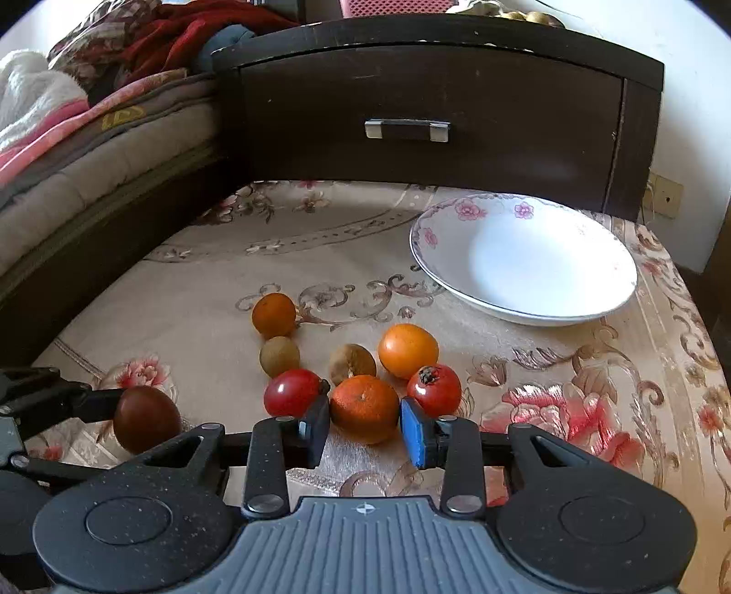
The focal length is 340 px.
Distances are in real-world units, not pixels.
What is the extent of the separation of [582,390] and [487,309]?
78mm

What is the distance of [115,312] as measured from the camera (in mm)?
261

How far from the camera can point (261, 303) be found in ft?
0.732

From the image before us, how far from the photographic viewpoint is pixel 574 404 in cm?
16.5

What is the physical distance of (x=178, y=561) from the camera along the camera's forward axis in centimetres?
3.6

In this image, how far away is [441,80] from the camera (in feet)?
0.915

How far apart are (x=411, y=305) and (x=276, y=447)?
179 mm

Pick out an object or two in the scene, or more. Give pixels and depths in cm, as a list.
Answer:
- dark calyx (428,374): 15.4 cm
- orange mandarin (364,407): 13.3 cm
- small orange (273,315): 21.9 cm
- tan round fruit (280,355): 19.5 cm
- red tomato (292,391): 14.9 cm
- dark wooden nightstand (429,92): 29.2 cm

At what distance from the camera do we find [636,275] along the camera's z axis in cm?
18.7

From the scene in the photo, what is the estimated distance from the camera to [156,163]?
1.124 feet

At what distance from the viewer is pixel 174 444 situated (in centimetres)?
7.4

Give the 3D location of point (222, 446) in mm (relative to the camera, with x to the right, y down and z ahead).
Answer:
(-39, 34, 82)

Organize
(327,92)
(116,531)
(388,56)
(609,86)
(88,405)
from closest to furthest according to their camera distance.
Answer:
(116,531), (88,405), (609,86), (388,56), (327,92)

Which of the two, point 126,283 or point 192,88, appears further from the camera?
point 192,88

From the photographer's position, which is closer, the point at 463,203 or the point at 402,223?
the point at 463,203

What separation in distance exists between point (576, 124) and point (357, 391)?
1.103 ft

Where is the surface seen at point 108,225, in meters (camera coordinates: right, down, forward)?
(-0.304, -0.114, 0.299)

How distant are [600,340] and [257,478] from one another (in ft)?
0.749
